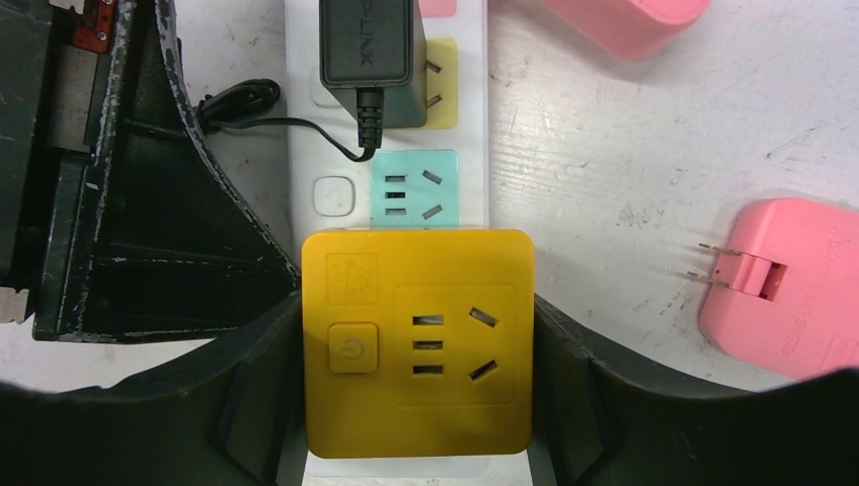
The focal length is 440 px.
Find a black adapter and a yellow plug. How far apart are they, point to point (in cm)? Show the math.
Black adapter: at (371, 29), depth ≈ 11.8 cm
Yellow plug: at (418, 294), depth ≈ 10.9 cm
Gap across the image ≈ 7.2 cm
Depth gap = 11.8 − 10.9 = 0.9 cm
Distance = √(gap across the image² + depth gap²) = √(7.2² + 0.9²) = 7.3 cm
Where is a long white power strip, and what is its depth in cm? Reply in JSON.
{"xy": [332, 181], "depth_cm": 17.2}
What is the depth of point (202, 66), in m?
0.22
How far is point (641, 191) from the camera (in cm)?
18.5
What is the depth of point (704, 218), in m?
0.18
